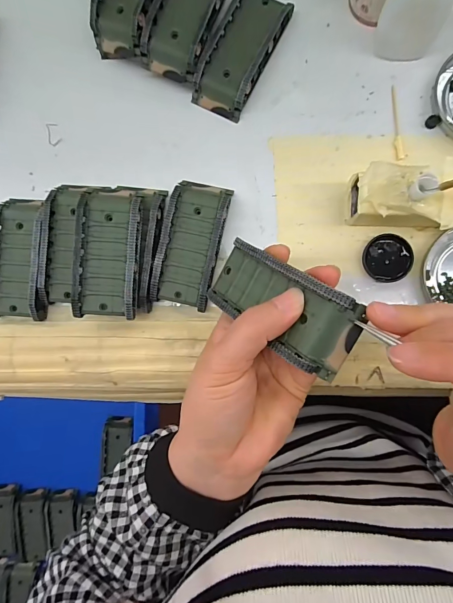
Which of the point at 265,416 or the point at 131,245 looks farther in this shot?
the point at 131,245

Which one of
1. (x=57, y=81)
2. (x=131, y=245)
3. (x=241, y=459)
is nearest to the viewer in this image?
(x=241, y=459)

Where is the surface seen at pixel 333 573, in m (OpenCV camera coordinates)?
(0.052, 0.132, 0.167)

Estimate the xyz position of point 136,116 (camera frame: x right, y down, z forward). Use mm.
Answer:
(-74, -154, 290)

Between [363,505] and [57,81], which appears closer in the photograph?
[363,505]

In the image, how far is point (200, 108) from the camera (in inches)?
11.09

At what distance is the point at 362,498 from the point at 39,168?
34.8cm

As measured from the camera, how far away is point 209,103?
27.7 centimetres

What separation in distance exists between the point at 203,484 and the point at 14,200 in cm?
26.7

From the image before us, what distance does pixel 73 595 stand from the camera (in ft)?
0.797

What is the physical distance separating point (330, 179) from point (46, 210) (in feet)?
0.733

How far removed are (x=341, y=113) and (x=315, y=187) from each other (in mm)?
63

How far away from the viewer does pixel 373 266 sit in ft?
0.847

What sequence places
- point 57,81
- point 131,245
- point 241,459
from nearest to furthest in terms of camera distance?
1. point 241,459
2. point 131,245
3. point 57,81

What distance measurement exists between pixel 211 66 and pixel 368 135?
0.440 ft

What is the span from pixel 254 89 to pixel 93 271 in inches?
7.56

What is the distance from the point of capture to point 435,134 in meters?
0.256

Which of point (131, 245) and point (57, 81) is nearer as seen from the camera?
point (131, 245)

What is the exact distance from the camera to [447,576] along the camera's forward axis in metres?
0.158

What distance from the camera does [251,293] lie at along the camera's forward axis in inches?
8.07

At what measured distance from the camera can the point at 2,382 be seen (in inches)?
11.73

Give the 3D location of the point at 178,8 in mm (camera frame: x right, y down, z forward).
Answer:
(-36, -221, 260)

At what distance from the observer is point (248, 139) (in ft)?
0.911
